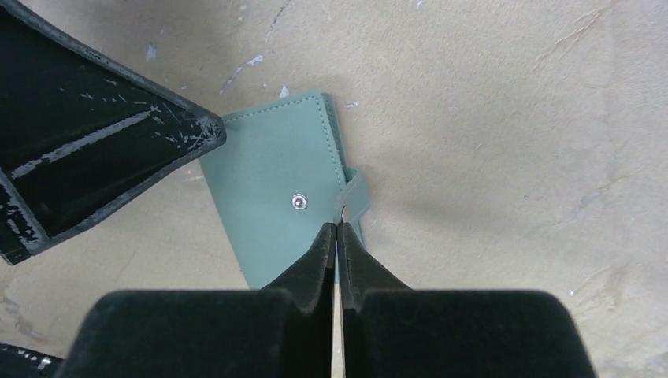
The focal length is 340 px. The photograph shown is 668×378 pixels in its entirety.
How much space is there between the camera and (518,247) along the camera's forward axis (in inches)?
8.45

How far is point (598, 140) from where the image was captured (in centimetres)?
19.2

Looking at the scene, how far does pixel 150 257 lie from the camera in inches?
8.51

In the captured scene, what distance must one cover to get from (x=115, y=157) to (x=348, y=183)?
3.85 inches

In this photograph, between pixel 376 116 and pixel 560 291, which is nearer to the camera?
pixel 376 116

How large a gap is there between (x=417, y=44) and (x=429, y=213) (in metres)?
0.095

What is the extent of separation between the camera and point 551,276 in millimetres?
222

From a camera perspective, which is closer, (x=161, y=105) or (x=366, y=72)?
(x=161, y=105)

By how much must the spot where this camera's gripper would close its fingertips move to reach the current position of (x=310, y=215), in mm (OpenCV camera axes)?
(-14, -4, 33)

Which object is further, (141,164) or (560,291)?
(560,291)

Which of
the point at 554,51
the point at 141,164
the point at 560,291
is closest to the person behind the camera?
the point at 141,164

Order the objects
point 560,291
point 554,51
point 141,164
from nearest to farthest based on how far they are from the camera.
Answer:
point 141,164 → point 554,51 → point 560,291

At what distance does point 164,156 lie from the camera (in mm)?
133

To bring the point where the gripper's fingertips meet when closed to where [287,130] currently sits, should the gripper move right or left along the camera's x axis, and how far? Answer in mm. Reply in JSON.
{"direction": "left", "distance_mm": 25}

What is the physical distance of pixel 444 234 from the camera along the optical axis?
0.211 m

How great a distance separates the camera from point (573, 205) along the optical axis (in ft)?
0.674

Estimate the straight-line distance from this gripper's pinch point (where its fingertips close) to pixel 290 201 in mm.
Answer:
43

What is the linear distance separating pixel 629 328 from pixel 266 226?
259 millimetres

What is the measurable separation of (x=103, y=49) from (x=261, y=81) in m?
0.082

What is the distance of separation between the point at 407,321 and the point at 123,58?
0.672 ft

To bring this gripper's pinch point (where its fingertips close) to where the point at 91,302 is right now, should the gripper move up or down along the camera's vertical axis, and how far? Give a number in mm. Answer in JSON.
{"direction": "down", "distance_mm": 57}

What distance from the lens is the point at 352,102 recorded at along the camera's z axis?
7.26 inches

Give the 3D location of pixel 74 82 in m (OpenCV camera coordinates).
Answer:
(-0.083, -0.035, 0.105)

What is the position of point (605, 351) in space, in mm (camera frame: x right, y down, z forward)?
(190, 113, 243)

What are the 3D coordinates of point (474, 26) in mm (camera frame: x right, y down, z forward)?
(68, -86, 173)

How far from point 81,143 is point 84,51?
0.028 meters

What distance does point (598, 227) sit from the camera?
8.28 inches
